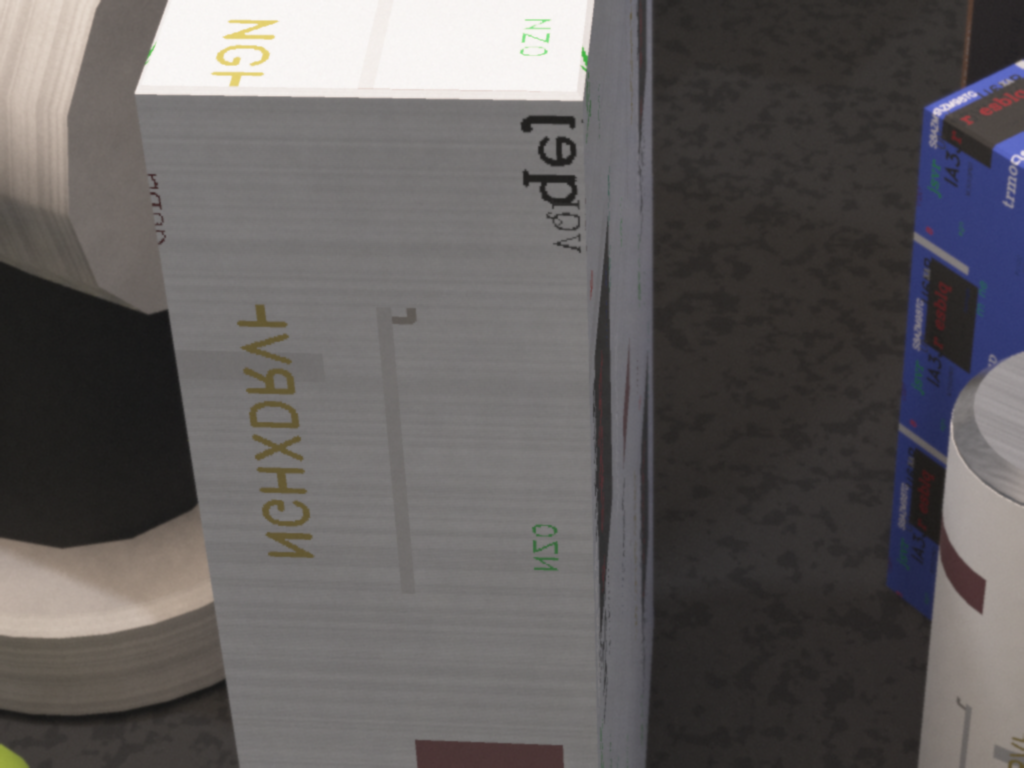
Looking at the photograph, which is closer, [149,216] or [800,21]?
[149,216]

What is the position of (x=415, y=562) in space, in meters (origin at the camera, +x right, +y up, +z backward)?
(-0.014, -0.026, -0.364)

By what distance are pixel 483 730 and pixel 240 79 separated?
0.118 metres

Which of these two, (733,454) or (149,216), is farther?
(733,454)

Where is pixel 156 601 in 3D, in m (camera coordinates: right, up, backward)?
(-0.086, -0.053, -0.615)

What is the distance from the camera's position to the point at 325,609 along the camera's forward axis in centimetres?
37.1

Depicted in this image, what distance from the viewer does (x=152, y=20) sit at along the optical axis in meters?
0.532

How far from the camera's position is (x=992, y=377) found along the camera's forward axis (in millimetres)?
513

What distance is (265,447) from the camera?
13.85 inches

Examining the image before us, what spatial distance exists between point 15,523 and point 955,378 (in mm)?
233

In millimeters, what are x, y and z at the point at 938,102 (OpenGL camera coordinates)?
(95, 63, -564)

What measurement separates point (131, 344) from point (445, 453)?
263 millimetres

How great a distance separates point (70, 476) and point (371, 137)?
0.317 metres

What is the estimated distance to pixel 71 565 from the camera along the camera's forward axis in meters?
0.625

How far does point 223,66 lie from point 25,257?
242mm

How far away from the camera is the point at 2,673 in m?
0.623

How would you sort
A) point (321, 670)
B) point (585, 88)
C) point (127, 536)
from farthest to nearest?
point (127, 536)
point (321, 670)
point (585, 88)

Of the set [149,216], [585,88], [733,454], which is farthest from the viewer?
[733,454]

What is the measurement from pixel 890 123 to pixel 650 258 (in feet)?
0.933

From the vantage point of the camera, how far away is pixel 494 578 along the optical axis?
1.195 ft

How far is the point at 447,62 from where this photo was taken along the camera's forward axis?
0.317 meters

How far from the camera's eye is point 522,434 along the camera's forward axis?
0.346 meters

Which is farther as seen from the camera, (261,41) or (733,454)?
(733,454)
